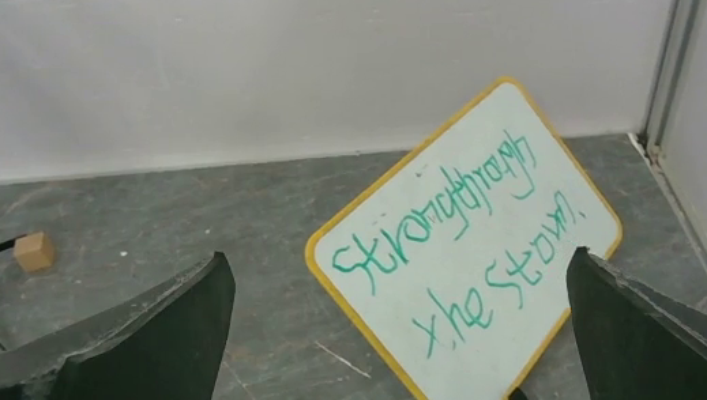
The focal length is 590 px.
Which is nearest the camera out of the point at [664, 79] and the point at [439, 346]?
1) the point at [664, 79]
2) the point at [439, 346]
-> 2
Let me know the depth of the point at [160, 74].
1) 140.3 in
2) 29.5 in
3) 13.5 in
4) 64.3 in
-> 2
How far from the camera would you say the point at [681, 358] is?
1) 7.3 in
2) 3.3 in
-> 2
